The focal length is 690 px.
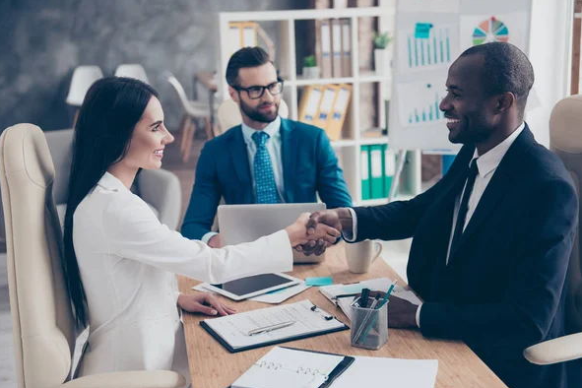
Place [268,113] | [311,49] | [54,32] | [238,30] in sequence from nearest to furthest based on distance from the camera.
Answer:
[268,113], [238,30], [311,49], [54,32]

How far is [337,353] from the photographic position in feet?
4.93

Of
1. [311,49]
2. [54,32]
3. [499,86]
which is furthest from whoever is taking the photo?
[54,32]

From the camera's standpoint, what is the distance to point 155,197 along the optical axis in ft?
14.3

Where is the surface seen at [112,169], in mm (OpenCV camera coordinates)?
(-446, -60, 1731)

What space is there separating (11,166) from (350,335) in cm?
84

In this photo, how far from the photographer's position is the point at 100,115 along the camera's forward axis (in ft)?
5.51

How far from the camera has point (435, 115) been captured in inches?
138

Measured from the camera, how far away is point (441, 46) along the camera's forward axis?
3.42m

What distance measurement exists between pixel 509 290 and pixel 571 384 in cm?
53

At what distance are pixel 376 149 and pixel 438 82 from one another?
4.71 feet

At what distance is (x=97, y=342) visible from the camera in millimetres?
1659

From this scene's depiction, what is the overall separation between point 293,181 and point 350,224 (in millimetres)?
711

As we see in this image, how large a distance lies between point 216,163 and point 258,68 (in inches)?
16.8

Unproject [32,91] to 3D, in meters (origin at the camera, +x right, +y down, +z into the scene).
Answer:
(-3.00, -1.19, 8.00)

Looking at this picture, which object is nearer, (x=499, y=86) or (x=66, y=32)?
(x=499, y=86)

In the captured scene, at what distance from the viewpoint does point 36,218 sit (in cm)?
154

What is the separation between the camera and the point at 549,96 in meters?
3.59

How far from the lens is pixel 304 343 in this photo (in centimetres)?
155

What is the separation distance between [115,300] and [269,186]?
4.02ft

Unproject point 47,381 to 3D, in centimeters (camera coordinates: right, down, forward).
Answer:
(-53, 41, 150)

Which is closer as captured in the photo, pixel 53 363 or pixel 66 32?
pixel 53 363
